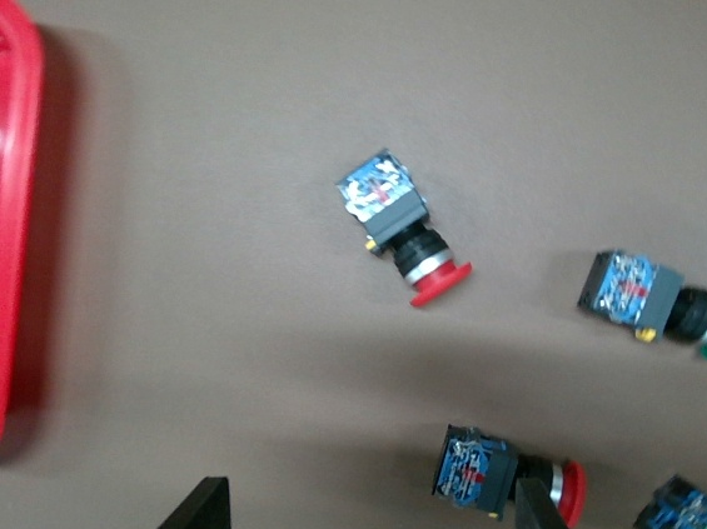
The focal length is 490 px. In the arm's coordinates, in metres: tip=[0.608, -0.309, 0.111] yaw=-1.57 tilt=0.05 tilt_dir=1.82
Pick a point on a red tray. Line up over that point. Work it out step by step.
Red tray: at (20, 46)
Going straight down, the gripper lands at: (396, 392)
Offset right in the picture: about -0.185 m
Offset up in the picture: about 0.188 m
Picture right, in the arm's axes = (cos(yaw), sin(yaw)) = (cos(-1.57), sin(-1.57)) = (0.001, -1.000)
Picture up, in the arm's axes = (-sin(yaw), cos(yaw)) = (1.000, 0.001)
Move = offset right * picture right + offset up * picture up = -0.185 * (0.001, -1.000) + 0.188 * (1.000, 0.001) = (0.188, 0.185) m
Goal = tip + move = (0.608, -0.309) + (0.188, 0.185) = (0.796, -0.124) m
Length of the move = sqrt(0.188^2 + 0.185^2) = 0.264 m
Already lined up (within 0.02 m)? 0.264 >= 0.02, so no
